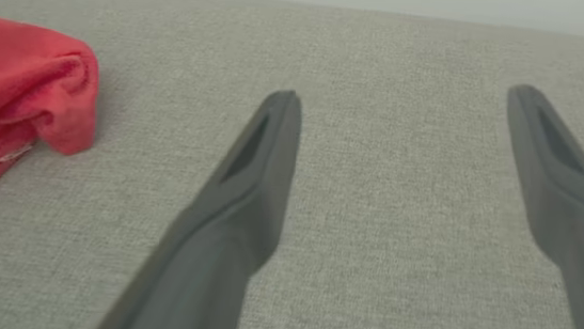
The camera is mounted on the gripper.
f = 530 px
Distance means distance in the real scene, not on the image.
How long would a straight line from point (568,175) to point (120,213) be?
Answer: 25 cm
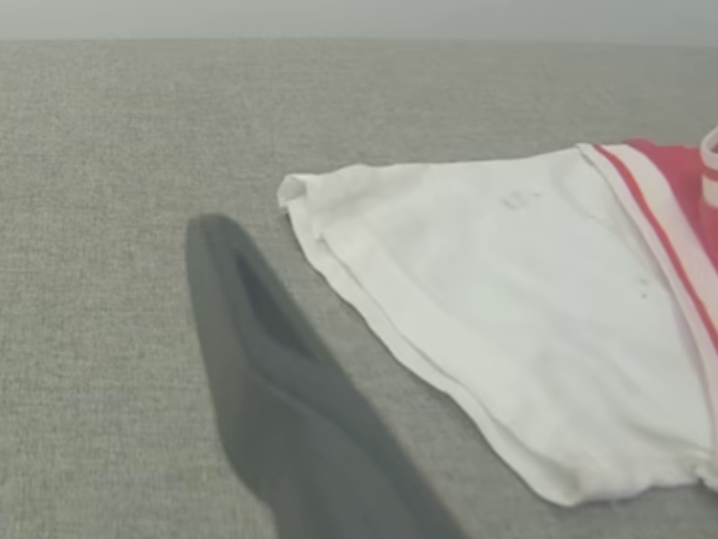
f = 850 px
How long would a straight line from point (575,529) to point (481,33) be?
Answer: 50 cm
